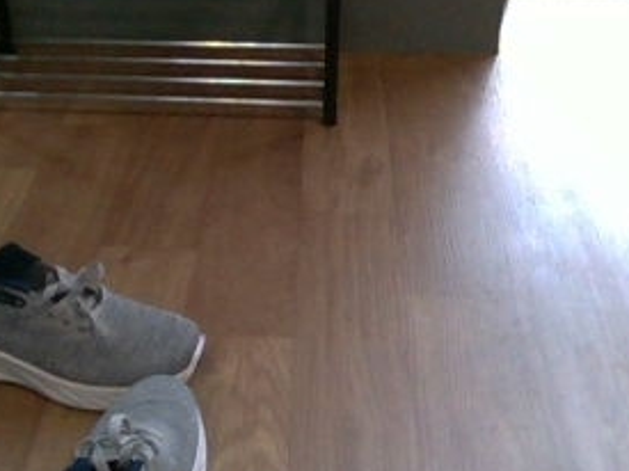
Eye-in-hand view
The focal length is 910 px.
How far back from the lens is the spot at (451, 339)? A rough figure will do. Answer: That's 88 centimeters.
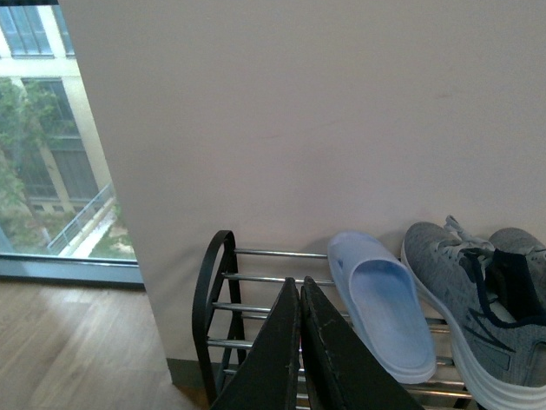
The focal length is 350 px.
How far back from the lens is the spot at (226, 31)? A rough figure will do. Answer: That's 44 centimeters.
